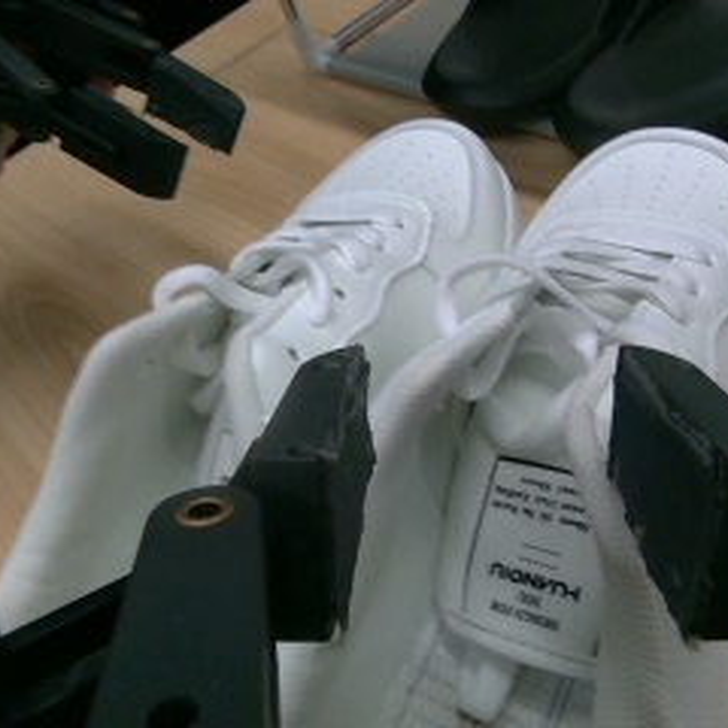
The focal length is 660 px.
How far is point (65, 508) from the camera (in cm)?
16.6
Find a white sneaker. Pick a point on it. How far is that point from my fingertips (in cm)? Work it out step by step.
Where the fingertips would meet: at (490, 414), depth ≈ 11.2 cm
White sneaker: at (329, 286), depth ≈ 17.7 cm
Ahead = object depth - fingertip depth = 17.7 - 11.2 = 6.5 cm
Right of the fingertips ≈ -3.8 cm
Down from the fingertips ≈ -2.9 cm
Total distance = √(ahead² + right² + down²) = √(6.5² + (-3.8)² + (-2.9)²) = 8.1 cm
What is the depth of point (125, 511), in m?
0.17
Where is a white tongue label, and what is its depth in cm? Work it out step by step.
Pixel: (535, 562)
Edges: (524, 645), (559, 470)
Apparent size = √((559 - 524)² + (645 - 470)²) = 178 px
True size ≈ 4.2 cm
Depth = focal length × true size / apparent size = 660 × 4.2 / 178 = 15.6 cm
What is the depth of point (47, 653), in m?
0.06
